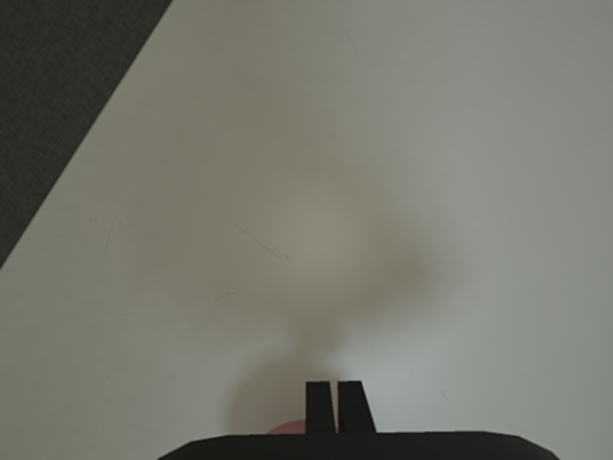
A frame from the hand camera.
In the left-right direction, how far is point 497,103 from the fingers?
Right by 65 mm.
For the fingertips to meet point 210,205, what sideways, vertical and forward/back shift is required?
Left by 48 mm; up by 67 mm; forward by 37 mm.
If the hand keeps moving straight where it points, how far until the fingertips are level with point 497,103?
33 mm.
